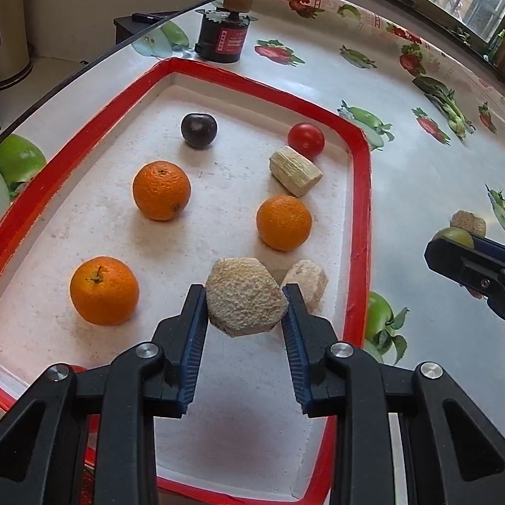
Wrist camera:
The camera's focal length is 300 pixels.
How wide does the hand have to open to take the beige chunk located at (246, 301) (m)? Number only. 0.027
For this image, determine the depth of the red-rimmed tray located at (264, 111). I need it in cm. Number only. 28.2
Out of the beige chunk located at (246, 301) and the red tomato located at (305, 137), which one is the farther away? red tomato
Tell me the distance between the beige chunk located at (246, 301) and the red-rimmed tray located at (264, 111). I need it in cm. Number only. 22.3
